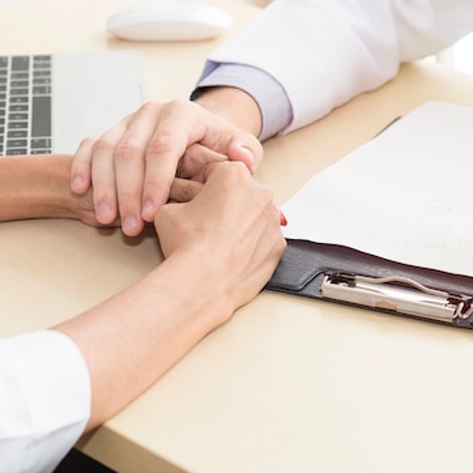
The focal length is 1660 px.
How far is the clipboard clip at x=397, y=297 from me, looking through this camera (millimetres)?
1083
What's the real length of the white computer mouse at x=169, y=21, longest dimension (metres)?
0.114
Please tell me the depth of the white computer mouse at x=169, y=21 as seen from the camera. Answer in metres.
1.526
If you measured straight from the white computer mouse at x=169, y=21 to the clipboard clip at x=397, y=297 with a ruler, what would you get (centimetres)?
51.9
